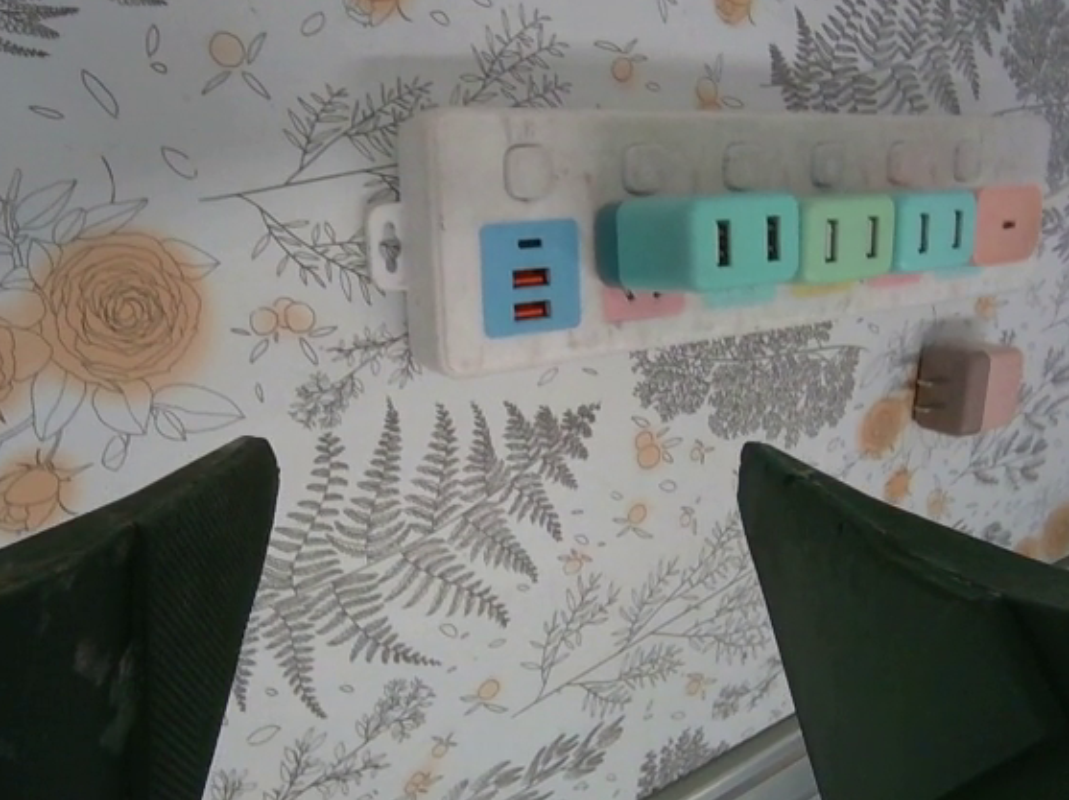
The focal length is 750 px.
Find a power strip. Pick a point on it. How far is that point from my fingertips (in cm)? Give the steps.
Where the fingertips would meet: at (503, 455), depth ≈ 14.9 cm
Power strip: at (507, 187), depth ≈ 21.9 cm
Forward = object depth - fingertip depth = 21.9 - 14.9 = 7.0 cm
Right of the fingertips ≈ 0.2 cm
Down from the fingertips ≈ -6.9 cm
Straight-line distance = √(forward² + right² + down²) = √(7.0² + 0.2² + (-6.9)²) = 9.8 cm
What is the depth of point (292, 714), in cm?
25.2
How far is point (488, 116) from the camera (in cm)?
21.3
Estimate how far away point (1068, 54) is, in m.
0.381
